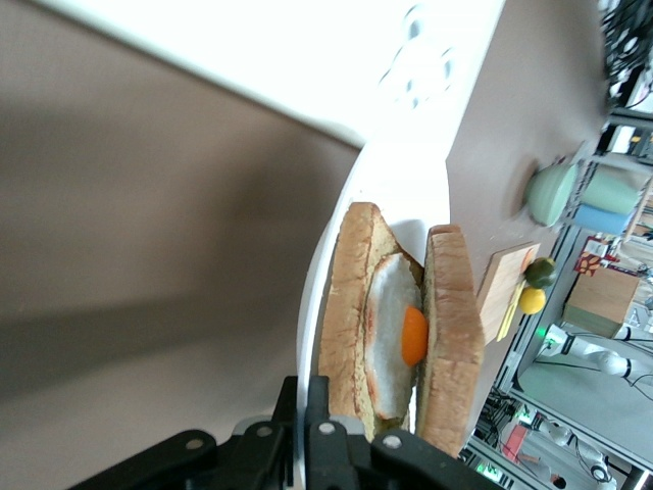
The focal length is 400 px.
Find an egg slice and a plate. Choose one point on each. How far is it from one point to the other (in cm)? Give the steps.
Egg slice: pixel (393, 290), depth ~ 19.1 cm
Plate: pixel (398, 174), depth ~ 22.3 cm
Difference across the image ~ 6.3 cm
Depth difference = 22.3 - 19.1 = 3.2 cm
Distance = sqrt(difference across the image**2 + depth difference**2) = sqrt(6.3**2 + 3.2**2) = 7.1 cm
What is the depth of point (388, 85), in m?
0.295
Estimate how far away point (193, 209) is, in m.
0.213
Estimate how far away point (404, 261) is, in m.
0.208
